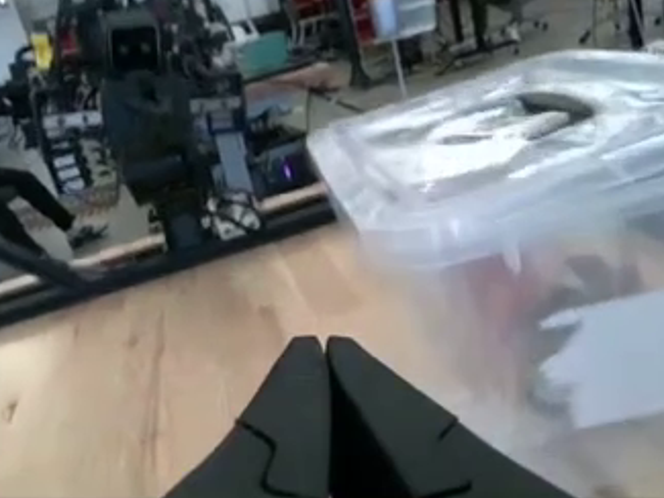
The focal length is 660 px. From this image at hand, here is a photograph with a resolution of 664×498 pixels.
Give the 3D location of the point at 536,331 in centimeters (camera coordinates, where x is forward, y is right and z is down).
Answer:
(27.9, 8.2, 3.4)

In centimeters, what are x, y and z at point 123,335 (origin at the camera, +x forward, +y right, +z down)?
(61.7, -20.0, 8.3)

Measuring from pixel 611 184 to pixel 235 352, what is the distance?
14.15 inches

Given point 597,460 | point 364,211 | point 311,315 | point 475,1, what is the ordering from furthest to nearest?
point 475,1 > point 311,315 > point 597,460 > point 364,211

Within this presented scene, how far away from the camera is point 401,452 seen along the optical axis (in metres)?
0.069

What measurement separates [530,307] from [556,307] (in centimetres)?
1.1

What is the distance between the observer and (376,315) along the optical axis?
536mm

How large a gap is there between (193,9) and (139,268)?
285 millimetres

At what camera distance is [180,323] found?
61.2 centimetres

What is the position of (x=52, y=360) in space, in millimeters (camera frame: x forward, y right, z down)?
(601, -264, 105)

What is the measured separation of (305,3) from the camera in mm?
4281

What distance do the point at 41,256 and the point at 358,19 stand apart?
373.3 cm

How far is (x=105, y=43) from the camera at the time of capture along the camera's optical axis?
0.565 metres

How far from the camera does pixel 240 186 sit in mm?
727

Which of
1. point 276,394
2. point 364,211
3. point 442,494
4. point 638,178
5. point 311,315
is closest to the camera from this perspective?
point 442,494

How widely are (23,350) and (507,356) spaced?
524 mm

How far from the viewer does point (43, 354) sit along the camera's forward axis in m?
0.620

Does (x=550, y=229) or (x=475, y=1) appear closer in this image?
(x=550, y=229)

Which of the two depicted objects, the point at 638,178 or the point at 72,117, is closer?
the point at 638,178

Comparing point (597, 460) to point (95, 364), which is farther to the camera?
point (95, 364)

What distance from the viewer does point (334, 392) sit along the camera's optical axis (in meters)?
0.086

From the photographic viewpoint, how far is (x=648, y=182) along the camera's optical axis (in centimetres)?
24.0

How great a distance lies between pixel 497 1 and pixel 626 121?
16.727 feet
